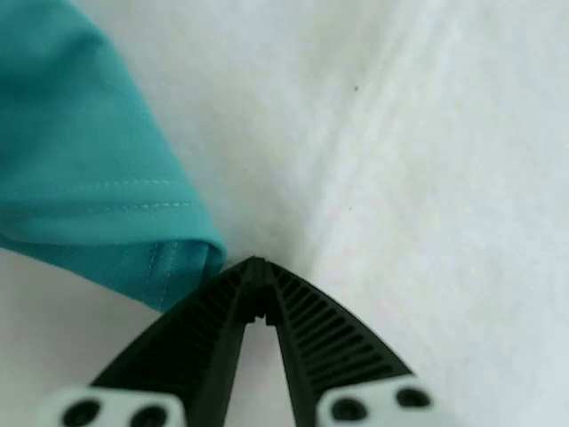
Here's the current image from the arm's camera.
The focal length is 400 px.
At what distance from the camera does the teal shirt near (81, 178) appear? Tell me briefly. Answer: Looks like 0.115 m.
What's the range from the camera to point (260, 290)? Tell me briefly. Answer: Estimated at 0.114 m.
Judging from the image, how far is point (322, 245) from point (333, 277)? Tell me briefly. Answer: ~0.014 m
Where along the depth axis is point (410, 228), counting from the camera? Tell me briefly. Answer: It's roughly 0.130 m from the lens.
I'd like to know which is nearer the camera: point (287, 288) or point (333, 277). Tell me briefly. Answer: Going with point (287, 288).
